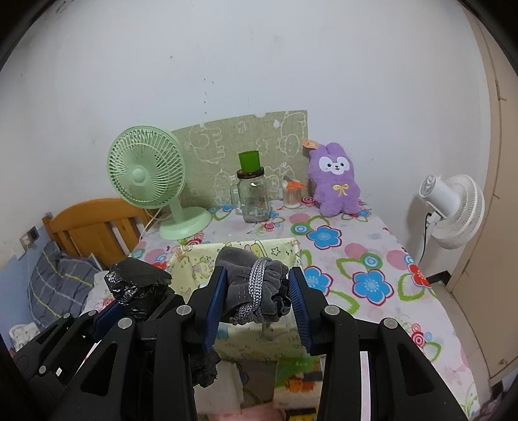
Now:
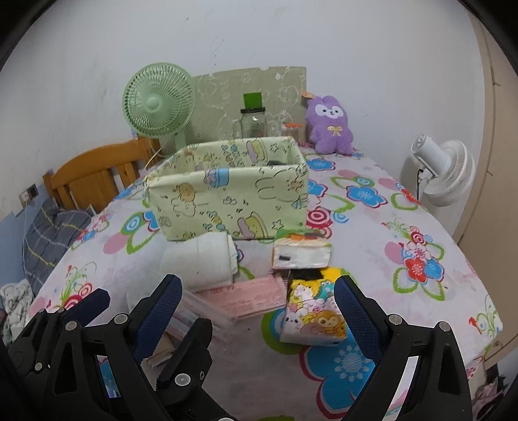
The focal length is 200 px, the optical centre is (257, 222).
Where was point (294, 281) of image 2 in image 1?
[291, 416]
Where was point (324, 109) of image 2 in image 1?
[329, 163]
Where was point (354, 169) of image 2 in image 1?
[361, 241]
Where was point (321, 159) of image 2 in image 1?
[326, 227]
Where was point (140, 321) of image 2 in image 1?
on the gripper
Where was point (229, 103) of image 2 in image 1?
[225, 157]
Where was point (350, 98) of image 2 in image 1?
[355, 142]
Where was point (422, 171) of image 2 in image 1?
[430, 214]
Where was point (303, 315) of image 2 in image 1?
out of view
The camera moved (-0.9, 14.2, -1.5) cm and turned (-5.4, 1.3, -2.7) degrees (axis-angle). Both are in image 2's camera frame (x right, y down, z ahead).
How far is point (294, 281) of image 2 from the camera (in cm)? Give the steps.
Match in image 1: (291, 416)
Lens distortion: too large to triangulate
Depth by eye ≈ 16.6 cm
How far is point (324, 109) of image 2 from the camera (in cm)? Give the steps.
Match in image 1: (329, 163)
Lens distortion: too large to triangulate
Depth by eye ≈ 50.9 cm
